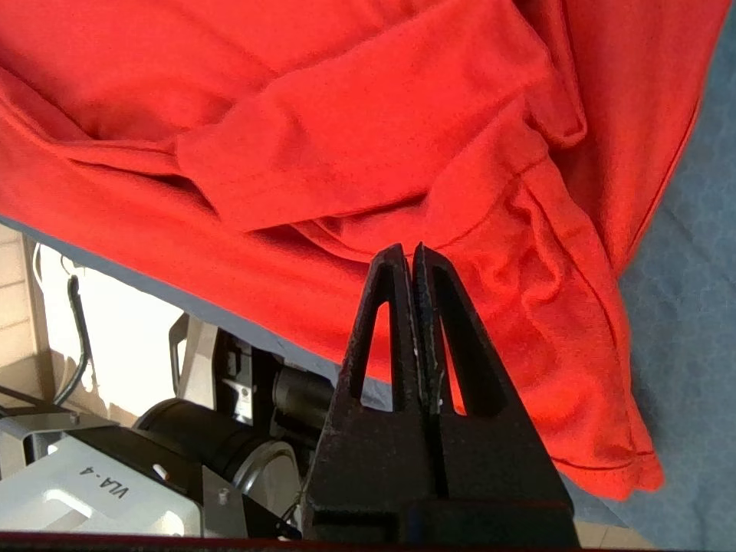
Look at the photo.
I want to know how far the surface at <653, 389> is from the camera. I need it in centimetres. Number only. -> 19.3
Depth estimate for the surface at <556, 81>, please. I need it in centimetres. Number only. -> 15.7
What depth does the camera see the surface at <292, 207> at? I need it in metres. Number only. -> 0.212
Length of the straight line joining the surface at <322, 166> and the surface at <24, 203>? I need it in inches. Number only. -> 10.2
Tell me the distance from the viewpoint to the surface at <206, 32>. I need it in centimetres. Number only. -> 23.2
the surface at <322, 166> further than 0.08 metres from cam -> yes
